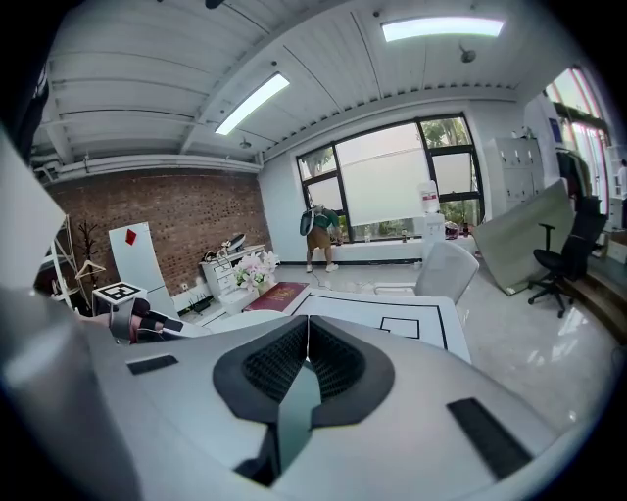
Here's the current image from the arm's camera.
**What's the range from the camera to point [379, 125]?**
It's about 2.18 meters away.

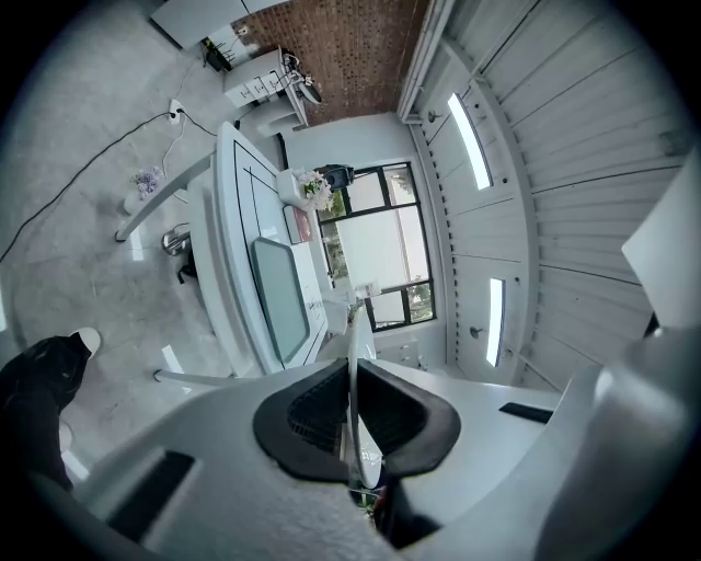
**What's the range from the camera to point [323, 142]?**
It's about 2.79 meters away.

